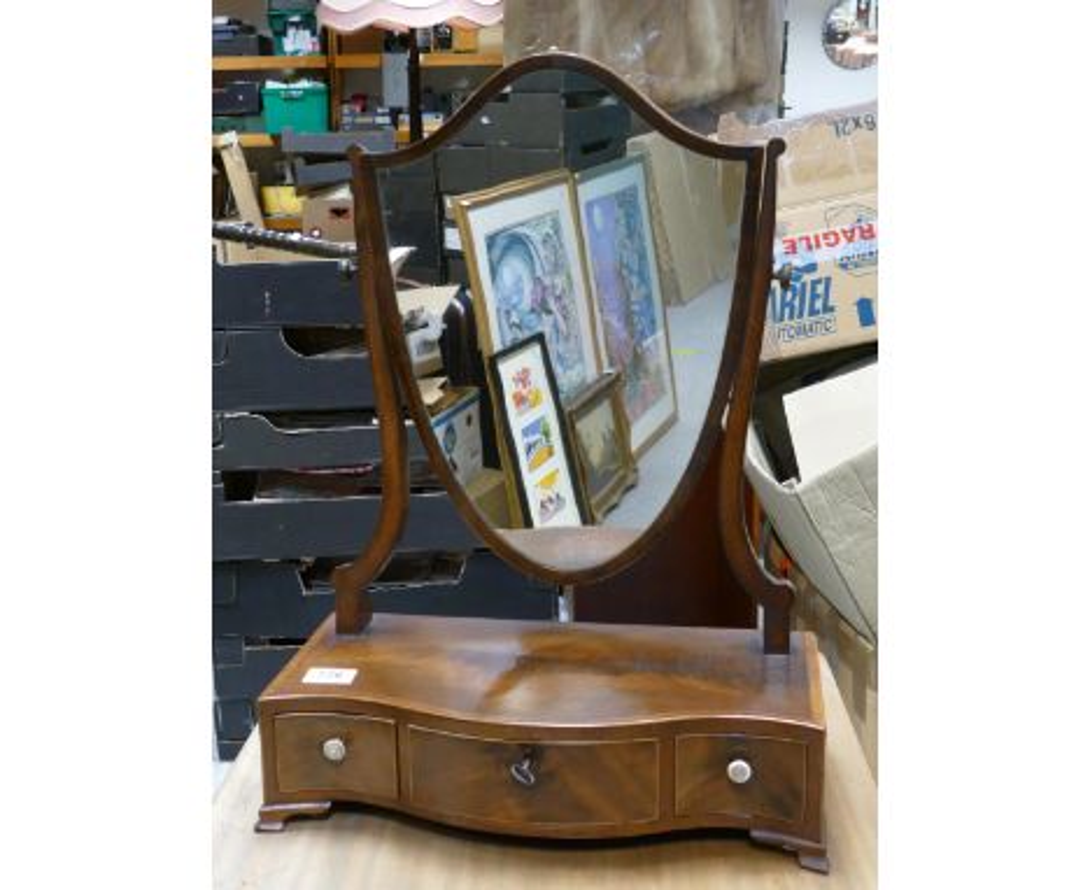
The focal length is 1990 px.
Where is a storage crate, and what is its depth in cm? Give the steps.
Pixel: (324, 523)
Edges: (213, 523), (471, 530)
Size in the image = √((471 − 213)² + (530 − 523)²) = 258 px
Physical size ≈ 29.7 cm
Distance = focal length × physical size / size in the image = 1990 × 29.7 / 258 = 229.1 cm
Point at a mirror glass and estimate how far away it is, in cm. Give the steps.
Pixel: (567, 308)
Edges: (562, 75), (571, 560)
Size in the image = √((571 − 562)² + (560 − 75)²) = 485 px
Physical size ≈ 42.3 cm
Distance = focal length × physical size / size in the image = 1990 × 42.3 / 485 = 173.6 cm
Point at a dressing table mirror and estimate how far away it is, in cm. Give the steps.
Pixel: (564, 488)
Edges: (543, 837), (585, 61)
Size in the image = √((585 − 543)² + (837 − 61)²) = 777 px
Physical size ≈ 67.1 cm
Distance = focal length × physical size / size in the image = 1990 × 67.1 / 777 = 171.9 cm
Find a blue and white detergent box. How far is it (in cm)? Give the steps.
Pixel: (823, 229)
Edges: (823, 112), (823, 350)
Size in the image = 350 − 112 = 238 px
Physical size ≈ 25.7 cm
Distance = focal length × physical size / size in the image = 1990 × 25.7 / 238 = 214.9 cm
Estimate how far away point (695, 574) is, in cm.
195.3
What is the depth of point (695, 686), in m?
1.686
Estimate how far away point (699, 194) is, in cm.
168.8
